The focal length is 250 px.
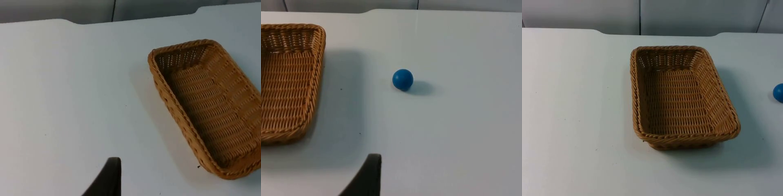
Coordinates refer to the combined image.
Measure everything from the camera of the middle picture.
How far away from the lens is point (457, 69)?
57.7 centimetres

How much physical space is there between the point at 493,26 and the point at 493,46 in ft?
0.306

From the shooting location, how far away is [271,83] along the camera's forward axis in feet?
1.709

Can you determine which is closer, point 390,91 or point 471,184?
point 471,184

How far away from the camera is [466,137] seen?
456 millimetres

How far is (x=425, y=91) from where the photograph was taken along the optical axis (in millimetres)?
530

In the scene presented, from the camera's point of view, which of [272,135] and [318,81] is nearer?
[272,135]

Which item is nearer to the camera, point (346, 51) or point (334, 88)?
point (334, 88)

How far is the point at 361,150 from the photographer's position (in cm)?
43.4

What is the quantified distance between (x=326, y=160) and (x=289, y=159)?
0.061m

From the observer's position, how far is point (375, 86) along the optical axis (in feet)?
1.764

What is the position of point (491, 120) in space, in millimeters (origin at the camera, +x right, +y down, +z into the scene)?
(193, 31, 482)

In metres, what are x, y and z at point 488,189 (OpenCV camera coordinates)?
(0.153, 0.133, 0.394)

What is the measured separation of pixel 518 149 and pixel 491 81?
0.561 feet

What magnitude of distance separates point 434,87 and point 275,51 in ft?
1.235

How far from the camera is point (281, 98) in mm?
495

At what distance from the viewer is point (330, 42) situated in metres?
0.633
